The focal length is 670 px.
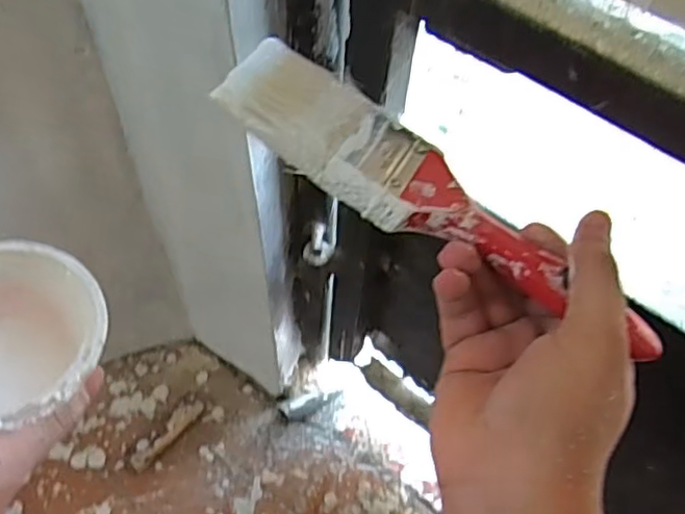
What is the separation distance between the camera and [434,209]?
28.0cm

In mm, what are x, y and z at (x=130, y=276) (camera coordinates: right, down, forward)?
(-216, 20, 686)

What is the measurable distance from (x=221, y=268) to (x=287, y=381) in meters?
0.21

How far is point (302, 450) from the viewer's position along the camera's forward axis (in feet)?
2.59

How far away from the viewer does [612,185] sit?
1.17 meters

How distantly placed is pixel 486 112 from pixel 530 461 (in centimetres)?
107.8

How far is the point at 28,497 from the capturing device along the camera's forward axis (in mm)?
735

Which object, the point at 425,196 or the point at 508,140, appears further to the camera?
the point at 508,140

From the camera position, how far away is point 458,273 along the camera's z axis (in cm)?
27.8

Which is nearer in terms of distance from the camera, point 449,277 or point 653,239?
point 449,277

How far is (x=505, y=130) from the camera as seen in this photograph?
4.091 ft

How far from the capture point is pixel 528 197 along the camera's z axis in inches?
47.64

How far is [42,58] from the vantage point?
1.439 feet

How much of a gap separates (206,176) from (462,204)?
273mm

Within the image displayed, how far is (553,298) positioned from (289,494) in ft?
1.85

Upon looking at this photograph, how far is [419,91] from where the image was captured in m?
1.24

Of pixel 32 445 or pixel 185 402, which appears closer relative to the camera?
pixel 32 445

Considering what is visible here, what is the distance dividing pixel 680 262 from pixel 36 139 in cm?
101.6

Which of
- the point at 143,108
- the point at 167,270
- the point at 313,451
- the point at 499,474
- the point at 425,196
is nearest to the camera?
the point at 499,474

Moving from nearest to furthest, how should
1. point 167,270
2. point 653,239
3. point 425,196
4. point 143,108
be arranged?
point 425,196, point 143,108, point 167,270, point 653,239

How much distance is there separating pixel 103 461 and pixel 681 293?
64.3 centimetres

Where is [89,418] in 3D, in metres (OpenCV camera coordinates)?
(-0.298, 0.191, 0.790)

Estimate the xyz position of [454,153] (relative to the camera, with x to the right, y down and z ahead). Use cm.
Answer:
(20.6, -19.1, 123.8)
